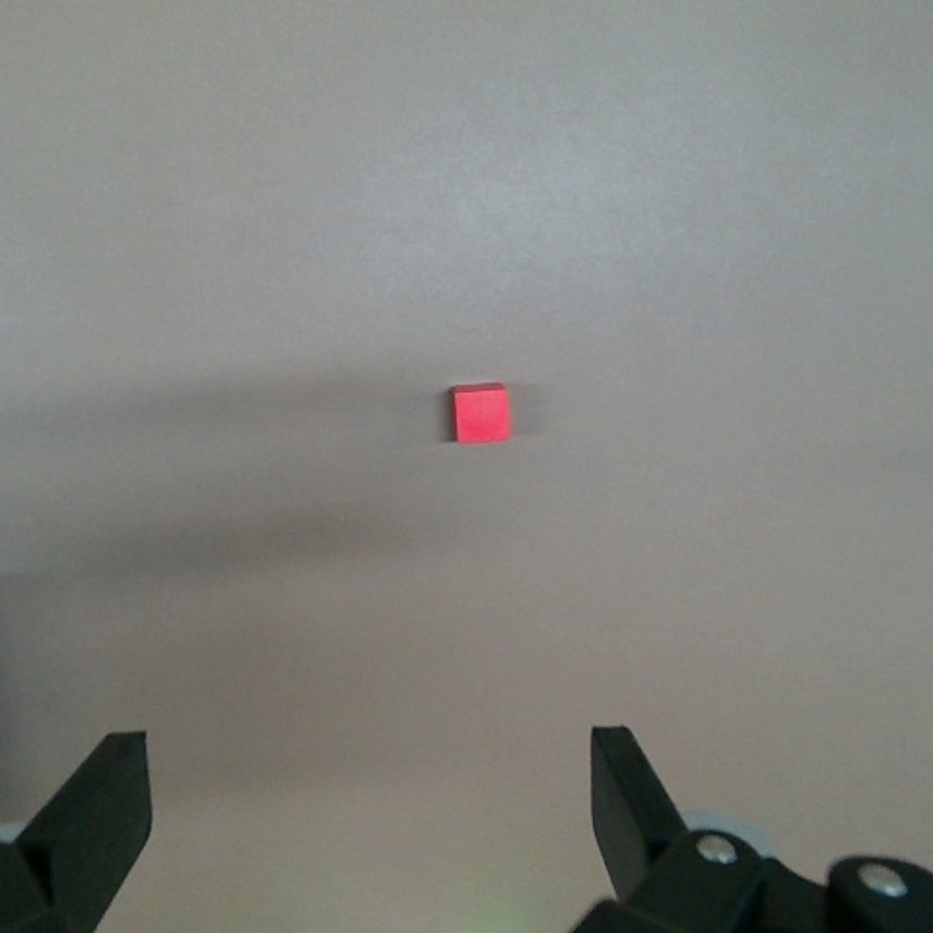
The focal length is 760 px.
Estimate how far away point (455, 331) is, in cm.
52.5
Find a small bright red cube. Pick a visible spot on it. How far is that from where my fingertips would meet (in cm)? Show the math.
Where the fingertips would meet: at (370, 743), depth ≈ 16.4 cm
Small bright red cube: at (483, 407), depth ≈ 50.6 cm
Forward = object depth - fingertip depth = 50.6 - 16.4 = 34.2 cm
Right of the fingertips ≈ 5.3 cm
Down from the fingertips ≈ -10.2 cm
Distance = √(forward² + right² + down²) = √(34.2² + 5.3² + (-10.2)²) = 36.1 cm
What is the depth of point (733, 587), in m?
0.573
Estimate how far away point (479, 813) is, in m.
0.618
